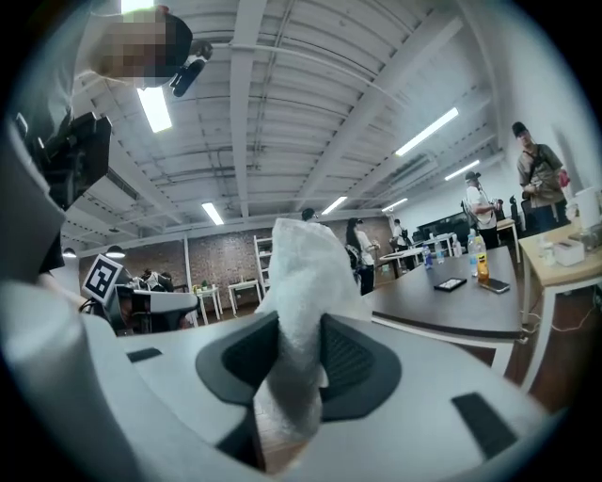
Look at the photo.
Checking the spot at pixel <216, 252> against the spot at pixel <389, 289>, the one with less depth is the spot at pixel <389, 289>.
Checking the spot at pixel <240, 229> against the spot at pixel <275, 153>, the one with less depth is the spot at pixel <275, 153>.
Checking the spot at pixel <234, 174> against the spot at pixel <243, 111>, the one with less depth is the spot at pixel <243, 111>.
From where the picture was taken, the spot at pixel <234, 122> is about 1.26 m away.
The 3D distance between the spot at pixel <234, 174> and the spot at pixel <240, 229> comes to 2.12 m.
